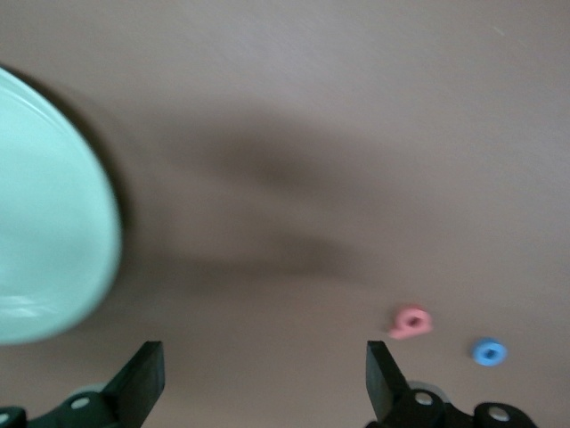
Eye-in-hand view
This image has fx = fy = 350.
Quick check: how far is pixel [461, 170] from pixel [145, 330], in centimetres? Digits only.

27

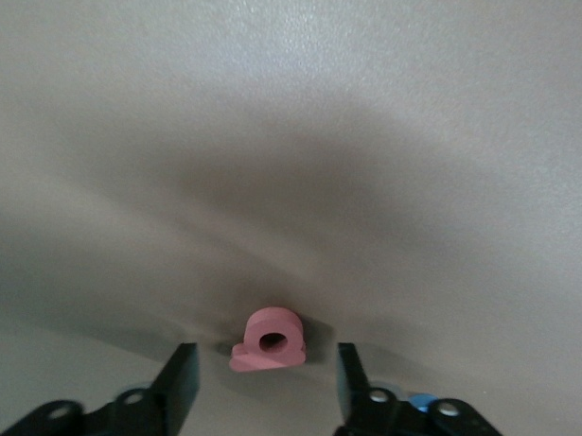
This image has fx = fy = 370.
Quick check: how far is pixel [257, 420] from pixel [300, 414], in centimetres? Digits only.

2

